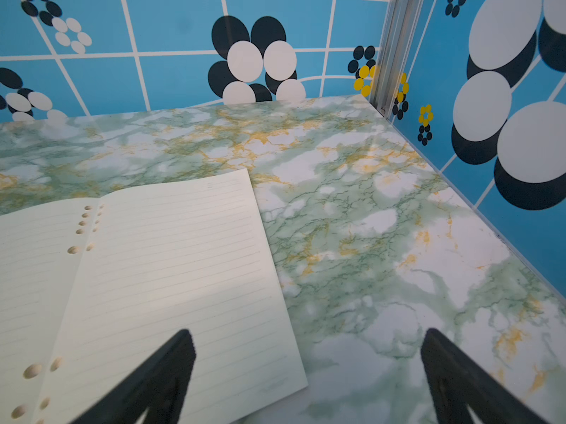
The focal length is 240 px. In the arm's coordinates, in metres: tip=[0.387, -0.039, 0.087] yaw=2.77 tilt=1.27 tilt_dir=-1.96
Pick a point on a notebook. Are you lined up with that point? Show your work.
Notebook: pixel (79, 280)
Where the gripper would land if lowered straight down: (292, 389)
Error right in the picture ≈ -0.167 m
Error up in the picture ≈ 0.062 m
Picture right, in the arm's axes = (cos(yaw), sin(yaw)) = (cos(2.77), sin(2.77)) = (-0.932, 0.363)
Picture up, in the arm's axes = (-sin(yaw), cos(yaw)) = (-0.363, -0.932)
Move = error right × picture right + error up × picture up = -0.167 × (-0.932, 0.363) + 0.062 × (-0.363, -0.932) = (0.133, -0.118) m
Goal = tip + move = (0.387, -0.039) + (0.133, -0.118) = (0.520, -0.157) m
Distance to move = √(0.133² + (-0.118)²) = 0.178 m
Lined up (within 0.02 m)? 0.178 ≥ 0.02, so no
